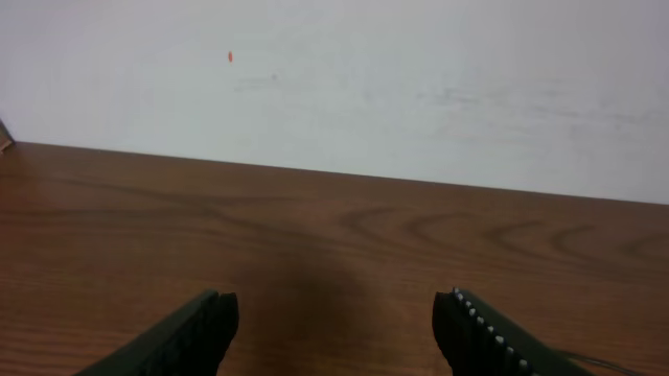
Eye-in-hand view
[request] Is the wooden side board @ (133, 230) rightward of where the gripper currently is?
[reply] No.
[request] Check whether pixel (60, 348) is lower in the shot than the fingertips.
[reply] Yes.
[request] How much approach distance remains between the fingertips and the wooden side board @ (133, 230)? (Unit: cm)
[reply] 29.2 centimeters.
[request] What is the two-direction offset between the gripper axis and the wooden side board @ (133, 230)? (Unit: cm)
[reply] Left 26.1 centimeters and down 16.5 centimeters.
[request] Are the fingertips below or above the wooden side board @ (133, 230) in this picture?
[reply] Below.
